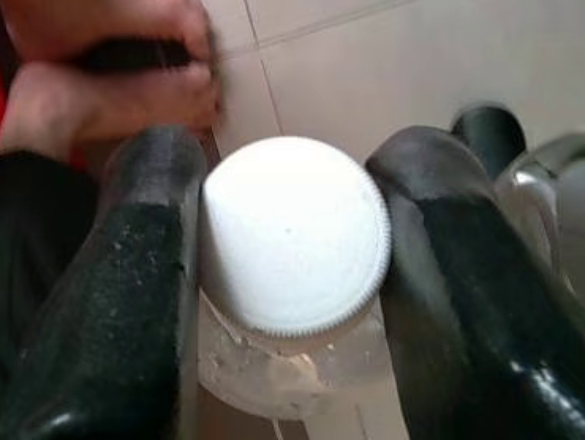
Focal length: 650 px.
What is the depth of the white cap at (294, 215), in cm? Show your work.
True span ≈ 2.8 cm
Edges: (294, 138), (294, 337)
Apparent span = 337 - 138 = 199 px
Distance = focal length · true span / apparent span = 650 · 2.8 / 199 = 9.1 cm
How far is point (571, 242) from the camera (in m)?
0.24
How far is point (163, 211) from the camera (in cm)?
7.2
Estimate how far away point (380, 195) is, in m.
0.09
